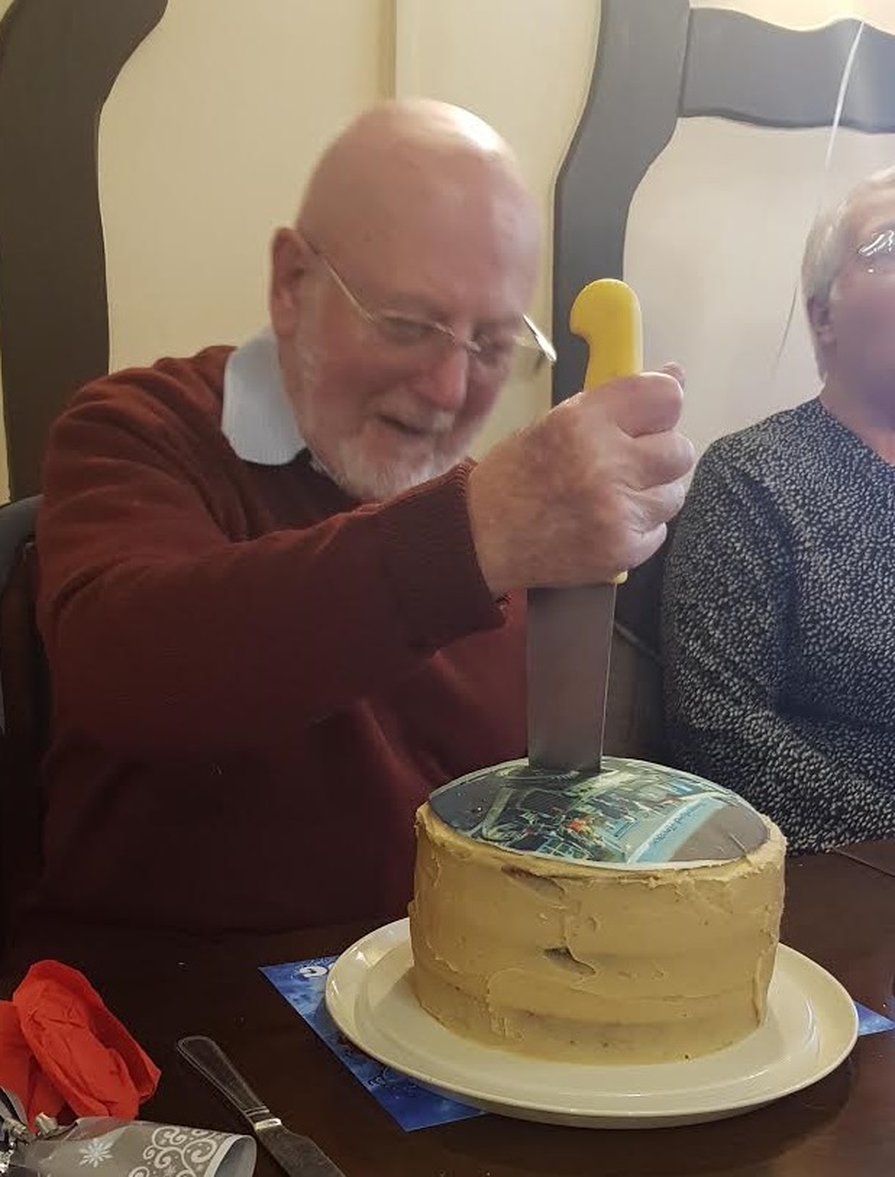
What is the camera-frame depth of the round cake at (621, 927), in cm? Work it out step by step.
Opposite edges: (409, 909), (784, 909)
Real size parallel to the image plane ≈ 20.4 cm
Size in the image = 784 − 409 = 375 px
Focal length ≈ 1230 px
Distance from the camera = focal length × real size ÷ size in the image = 1230 × 20.4 ÷ 375 = 66.9 cm
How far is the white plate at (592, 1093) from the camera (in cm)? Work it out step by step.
Opposite edges: (325, 1006), (856, 1043)
Real size parallel to the image plane ≈ 28.8 cm
Size in the image = √((856 − 325)² + (1043 − 1006)²) = 532 px
Distance from the camera = focal length × real size ÷ size in the image = 1230 × 28.8 ÷ 532 = 66.6 cm
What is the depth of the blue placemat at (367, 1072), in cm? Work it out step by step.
Opposite edges: (291, 962), (444, 1125)
Real size parallel to the image plane ≈ 12.5 cm
Size in the image = √((444 − 291)² + (1125 − 962)²) = 224 px
Distance from the camera = focal length × real size ÷ size in the image = 1230 × 12.5 ÷ 224 = 68.6 cm
